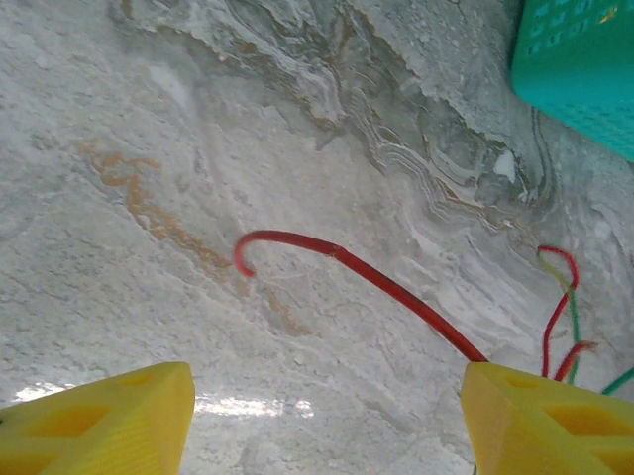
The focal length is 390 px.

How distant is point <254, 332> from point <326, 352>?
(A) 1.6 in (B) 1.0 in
(A)
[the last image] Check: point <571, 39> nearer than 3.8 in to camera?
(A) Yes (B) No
(B)
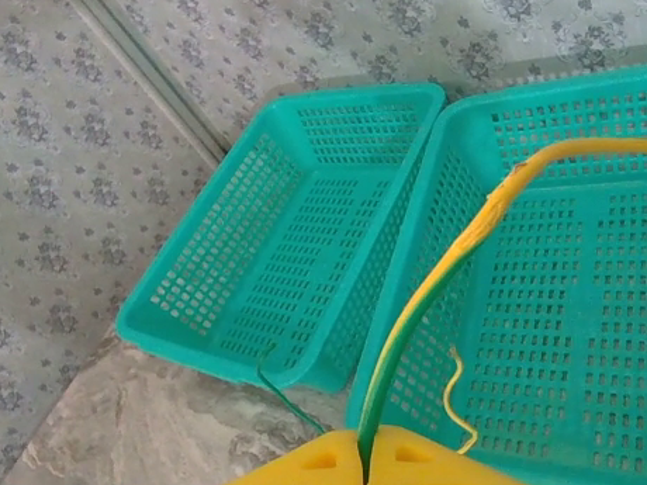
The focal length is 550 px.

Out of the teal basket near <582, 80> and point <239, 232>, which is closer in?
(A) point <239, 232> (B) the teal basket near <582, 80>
(B)
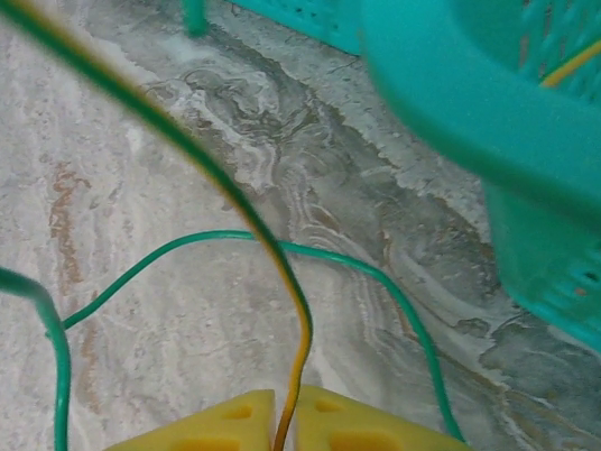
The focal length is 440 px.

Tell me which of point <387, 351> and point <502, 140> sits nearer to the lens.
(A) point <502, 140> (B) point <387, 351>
(A)
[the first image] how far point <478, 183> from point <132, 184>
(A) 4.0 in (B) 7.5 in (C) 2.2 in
(B)
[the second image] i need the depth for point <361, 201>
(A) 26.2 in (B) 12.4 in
(A)
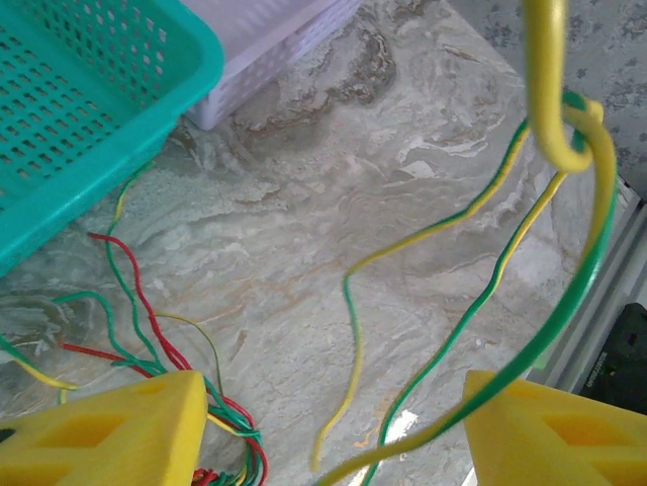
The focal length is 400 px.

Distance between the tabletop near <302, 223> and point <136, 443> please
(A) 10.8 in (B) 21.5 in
(A)
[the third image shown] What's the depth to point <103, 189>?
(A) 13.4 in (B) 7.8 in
(B)
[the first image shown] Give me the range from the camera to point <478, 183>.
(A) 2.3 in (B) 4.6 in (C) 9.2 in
(C)
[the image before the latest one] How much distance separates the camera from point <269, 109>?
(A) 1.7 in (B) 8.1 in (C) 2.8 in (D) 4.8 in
(B)
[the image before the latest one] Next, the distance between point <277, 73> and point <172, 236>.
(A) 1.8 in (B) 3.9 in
(B)
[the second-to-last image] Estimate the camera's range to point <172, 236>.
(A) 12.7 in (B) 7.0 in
(B)
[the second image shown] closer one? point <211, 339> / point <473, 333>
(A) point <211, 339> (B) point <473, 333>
(B)
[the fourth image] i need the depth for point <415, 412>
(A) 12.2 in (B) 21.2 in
(A)
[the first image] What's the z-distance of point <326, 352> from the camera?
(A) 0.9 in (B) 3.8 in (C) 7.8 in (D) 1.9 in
(C)
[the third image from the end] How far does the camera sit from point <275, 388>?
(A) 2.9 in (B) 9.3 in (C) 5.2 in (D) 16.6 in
(D)
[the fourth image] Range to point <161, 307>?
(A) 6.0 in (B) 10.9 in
(B)
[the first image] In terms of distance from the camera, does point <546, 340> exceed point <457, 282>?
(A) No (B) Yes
(B)
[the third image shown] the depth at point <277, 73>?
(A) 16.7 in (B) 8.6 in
(B)
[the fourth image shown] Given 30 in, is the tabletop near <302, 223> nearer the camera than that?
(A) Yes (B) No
(A)
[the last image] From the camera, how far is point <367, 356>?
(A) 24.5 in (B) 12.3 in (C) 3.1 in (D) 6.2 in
(B)
